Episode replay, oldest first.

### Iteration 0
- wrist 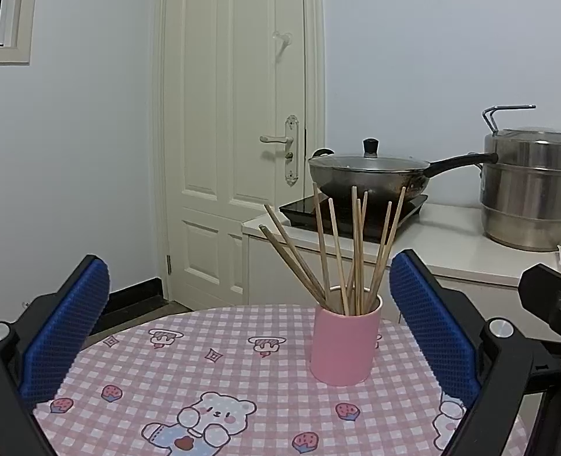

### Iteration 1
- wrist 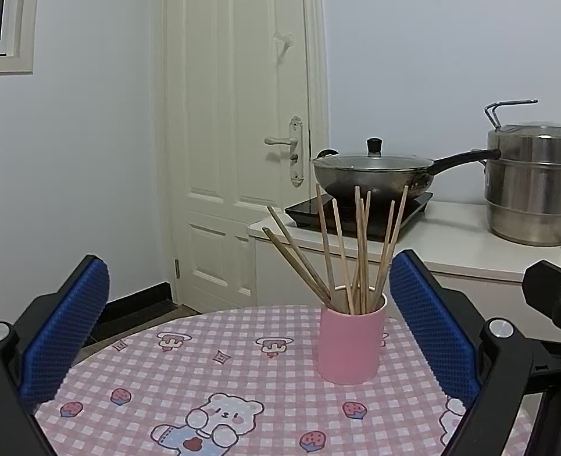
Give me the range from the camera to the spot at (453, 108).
~92.9cm
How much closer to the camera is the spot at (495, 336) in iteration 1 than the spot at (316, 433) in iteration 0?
27.1cm
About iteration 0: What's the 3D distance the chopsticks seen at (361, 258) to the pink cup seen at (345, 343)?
~11.2cm
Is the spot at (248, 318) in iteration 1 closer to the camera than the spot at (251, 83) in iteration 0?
yes
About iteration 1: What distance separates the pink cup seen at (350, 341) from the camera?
~40.0cm
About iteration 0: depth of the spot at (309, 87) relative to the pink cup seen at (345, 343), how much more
~77.4cm
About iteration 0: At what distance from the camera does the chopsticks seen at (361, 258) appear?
~45.2cm
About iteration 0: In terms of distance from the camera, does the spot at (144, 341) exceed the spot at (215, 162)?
no
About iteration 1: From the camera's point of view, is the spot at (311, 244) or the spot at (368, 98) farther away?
the spot at (368, 98)
